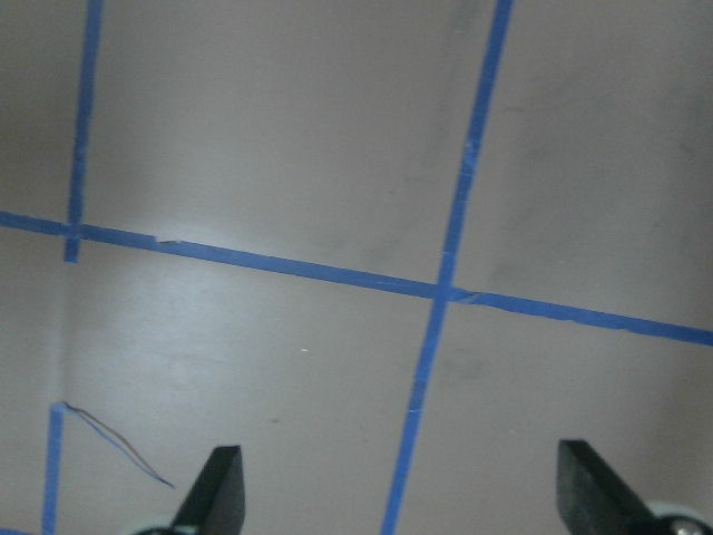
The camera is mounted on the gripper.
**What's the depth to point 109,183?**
Approximately 334 mm

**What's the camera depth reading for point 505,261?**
Approximately 335 mm

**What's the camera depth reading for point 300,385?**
Approximately 355 mm

